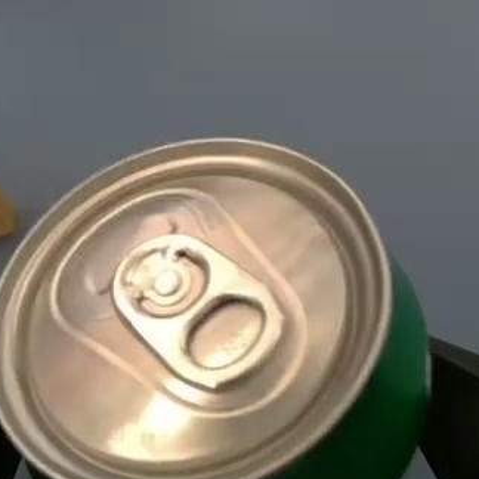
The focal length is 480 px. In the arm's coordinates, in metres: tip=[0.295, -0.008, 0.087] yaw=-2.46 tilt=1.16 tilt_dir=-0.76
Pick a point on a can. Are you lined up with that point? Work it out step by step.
Can: at (204, 352)
Where the gripper would land if lowered vertically: (216, 353)
Error right in the picture: about 0.004 m
Error up in the picture: about -0.022 m
Picture right, in the arm's axes = (cos(yaw), sin(yaw)) = (cos(-2.46), sin(-2.46)) = (-0.777, -0.630)
Picture up, in the arm's axes = (-sin(yaw), cos(yaw)) = (0.630, -0.777)
Move = error right * picture right + error up * picture up = 0.004 * (-0.777, -0.630) + (-0.022) * (0.630, -0.777) = (-0.017, 0.015) m
Target = tip + move = (0.295, -0.008) + (-0.017, 0.015) = (0.278, 0.007) m
Length of the move = sqrt((-0.017)^2 + 0.015^2) = 0.023 m
Lined up (within 0.02 m)? 0.023 >= 0.02, so no
